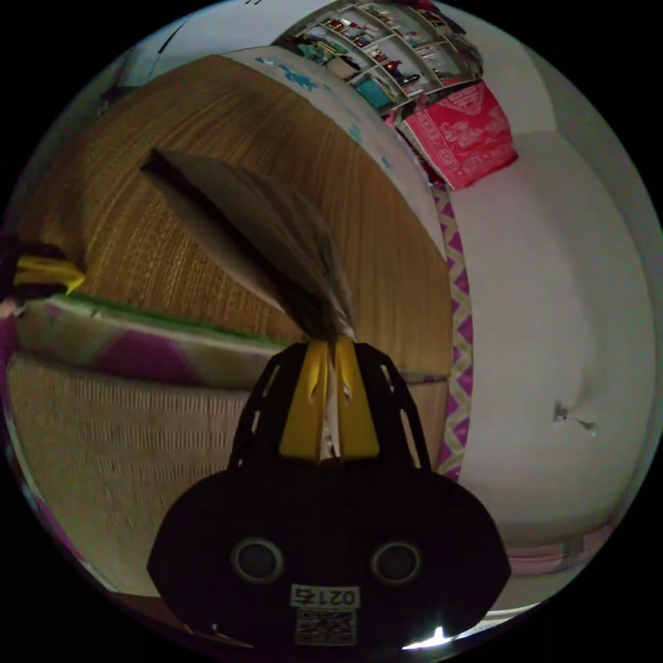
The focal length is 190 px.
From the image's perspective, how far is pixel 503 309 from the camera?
1126 mm

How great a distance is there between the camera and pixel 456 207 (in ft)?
4.565

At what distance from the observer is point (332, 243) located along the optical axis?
1.393ft

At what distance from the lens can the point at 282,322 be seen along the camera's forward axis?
1.119 ft

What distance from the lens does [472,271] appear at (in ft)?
4.288

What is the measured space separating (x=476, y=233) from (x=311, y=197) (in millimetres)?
1657

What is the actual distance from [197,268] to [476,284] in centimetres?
173.3

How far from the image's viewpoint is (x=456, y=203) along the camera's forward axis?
4.571 ft

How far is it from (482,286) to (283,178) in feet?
5.177

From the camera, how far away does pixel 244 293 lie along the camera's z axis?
0.295m

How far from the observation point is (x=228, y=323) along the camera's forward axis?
0.280m

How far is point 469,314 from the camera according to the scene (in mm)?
1293

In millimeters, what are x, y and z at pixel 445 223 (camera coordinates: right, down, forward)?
(1046, -1062, 1467)

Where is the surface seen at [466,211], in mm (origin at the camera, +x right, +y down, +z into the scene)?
(1226, -1152, 1321)

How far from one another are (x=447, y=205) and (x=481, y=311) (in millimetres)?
1100

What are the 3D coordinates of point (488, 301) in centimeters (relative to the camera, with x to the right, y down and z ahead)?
(119.8, -27.3, 120.7)
